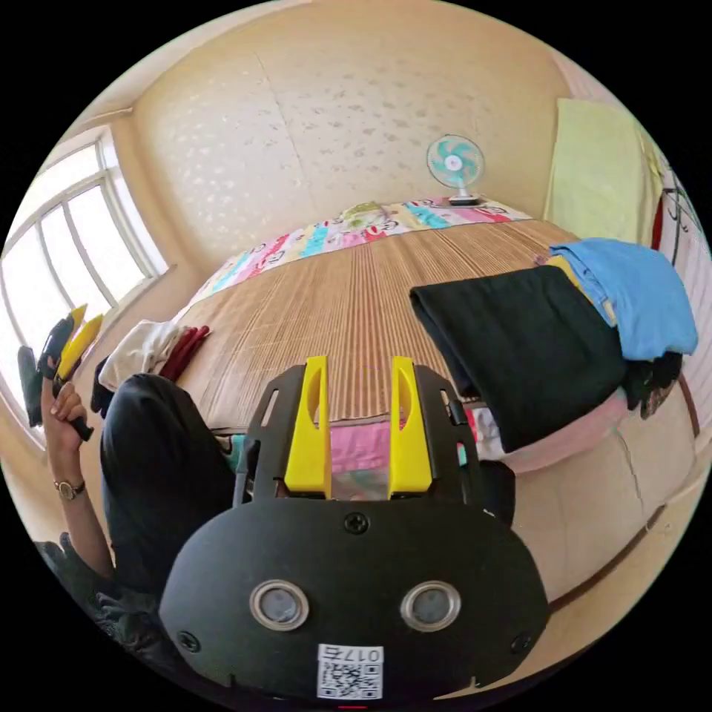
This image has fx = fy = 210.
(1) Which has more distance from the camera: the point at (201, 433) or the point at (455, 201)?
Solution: the point at (455, 201)
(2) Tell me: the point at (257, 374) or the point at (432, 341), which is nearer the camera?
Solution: the point at (432, 341)
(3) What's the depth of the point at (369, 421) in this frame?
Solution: 27.9 cm
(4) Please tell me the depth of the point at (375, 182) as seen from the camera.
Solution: 111.2 cm
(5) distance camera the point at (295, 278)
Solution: 71.0 cm
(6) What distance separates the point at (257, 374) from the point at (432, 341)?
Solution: 34.9 cm
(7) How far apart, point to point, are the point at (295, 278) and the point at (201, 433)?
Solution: 60.6 cm
